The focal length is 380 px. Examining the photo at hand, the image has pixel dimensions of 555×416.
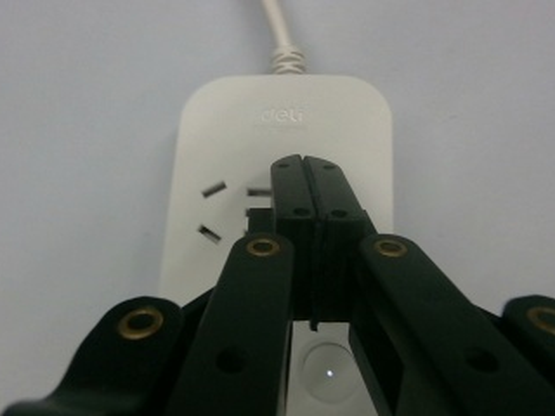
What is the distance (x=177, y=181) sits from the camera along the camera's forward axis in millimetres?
122

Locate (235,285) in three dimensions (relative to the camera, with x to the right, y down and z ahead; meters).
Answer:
(-0.007, 0.013, 0.066)

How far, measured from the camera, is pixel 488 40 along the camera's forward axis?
0.491ft

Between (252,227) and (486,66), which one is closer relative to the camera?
(252,227)

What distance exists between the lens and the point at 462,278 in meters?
0.132

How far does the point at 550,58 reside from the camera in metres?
0.145

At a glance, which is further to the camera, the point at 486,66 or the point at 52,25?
the point at 52,25

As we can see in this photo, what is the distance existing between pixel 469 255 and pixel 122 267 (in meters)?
0.130

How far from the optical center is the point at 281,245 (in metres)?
0.077

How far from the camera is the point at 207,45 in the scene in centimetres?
16.7

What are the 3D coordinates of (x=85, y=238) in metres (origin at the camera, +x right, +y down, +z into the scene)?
(-0.079, 0.012, 0.153)

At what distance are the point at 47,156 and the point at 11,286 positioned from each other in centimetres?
5.7

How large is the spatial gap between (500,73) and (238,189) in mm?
113

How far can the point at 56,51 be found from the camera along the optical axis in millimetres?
178

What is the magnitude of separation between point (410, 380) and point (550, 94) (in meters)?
0.137

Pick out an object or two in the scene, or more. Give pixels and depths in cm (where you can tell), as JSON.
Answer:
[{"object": "white power strip", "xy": [281, 130], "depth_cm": 12.0}, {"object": "round clear button", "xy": [330, 371]}]

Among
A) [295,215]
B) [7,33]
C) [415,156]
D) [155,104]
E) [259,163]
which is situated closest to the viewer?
[295,215]

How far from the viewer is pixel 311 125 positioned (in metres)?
0.119
